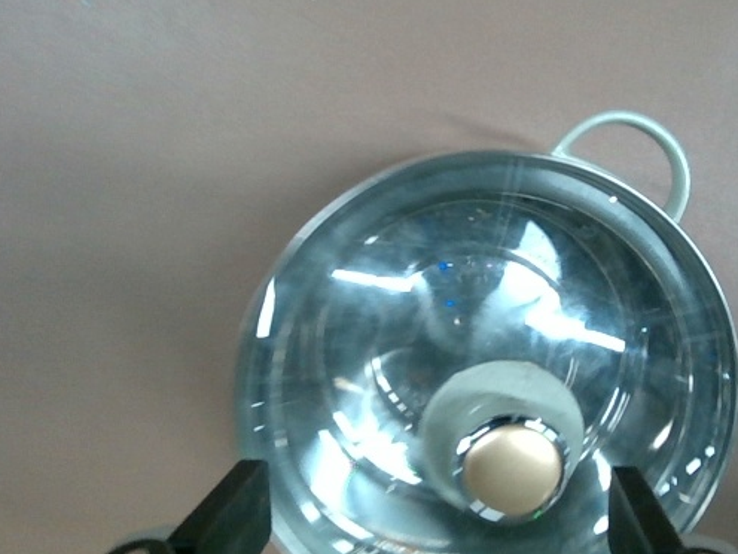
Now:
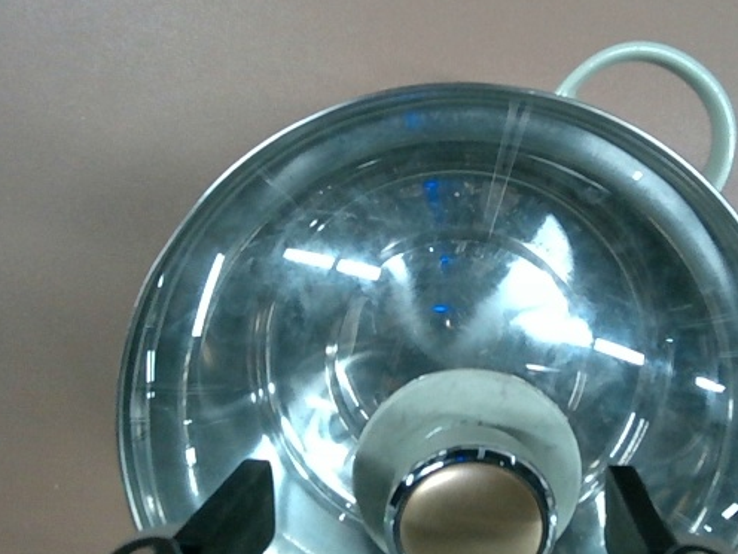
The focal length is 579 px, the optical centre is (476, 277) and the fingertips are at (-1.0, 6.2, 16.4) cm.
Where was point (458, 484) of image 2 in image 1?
[502, 441]
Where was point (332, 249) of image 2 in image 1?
[372, 269]
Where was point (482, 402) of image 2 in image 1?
[513, 384]
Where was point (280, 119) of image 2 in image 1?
[317, 156]
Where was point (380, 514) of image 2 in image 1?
[445, 467]
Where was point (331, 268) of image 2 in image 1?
[371, 285]
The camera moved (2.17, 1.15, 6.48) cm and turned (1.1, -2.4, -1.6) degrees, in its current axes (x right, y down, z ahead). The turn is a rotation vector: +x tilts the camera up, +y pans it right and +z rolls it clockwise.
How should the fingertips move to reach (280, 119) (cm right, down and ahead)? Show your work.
Same point in image 1: (317, 156)
Lens distortion: small
Without the rotation = (317, 156) rotated by (-1.1, 2.4, 1.6) degrees = (347, 165)
Parallax in x = 347 - 280 = 67 px
Pixels from centre = 347 - 476 = -129 px
Depth = (focal length · move right - pixels from centre · move ahead) / parallax = (579 · 2.17 - (-129) · 6.48) / 67 = (1256.43 - (-835.92)) / 67 = 2092.35 / 67 = 31.2 cm
Right of the camera = (x - centre x) · depth / focal length = (280 - 476) · 31.2 / 579 = -10.6 cm
Down from the camera = (y - centre y) · depth / focal length = (119 - 277) · 31.2 / 579 = -8.5 cm
Offset = (right, down, depth) - fingertips = (-10.6, -8.5, 31.2) - (-1.0, 6.2, 16.4) = (-9.6, -14.7, 14.8) cm
If I closed now, would that point be between the fingertips? no
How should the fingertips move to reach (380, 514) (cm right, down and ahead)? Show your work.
Same point in image 1: (445, 467)
Lens distortion: small
Without the rotation = (445, 467) rotated by (-1.1, 2.4, 1.6) degrees = (464, 478)
Parallax in x = 464 - 380 = 84 px
Pixels from centre = 464 - 476 = -12 px
Depth = (focal length · move right - pixels from centre · move ahead) / parallax = (579 · 2.17 - (-12) · 6.48) / 84 = (1256.43 - (-77.76)) / 84 = 1334.19 / 84 = 15.9 cm
Right of the camera = (x - centre x) · depth / focal length = (380 - 476) · 15.9 / 579 = -2.6 cm
Down from the camera = (y - centre y) · depth / focal length = (514 - 277) · 15.9 / 579 = 6.5 cm
Offset = (right, down, depth) - fingertips = (-2.6, 6.5, 15.9) - (-1.0, 6.2, 16.4) = (-1.6, 0.3, -0.5) cm
If I closed now, would that point be between the fingertips? yes
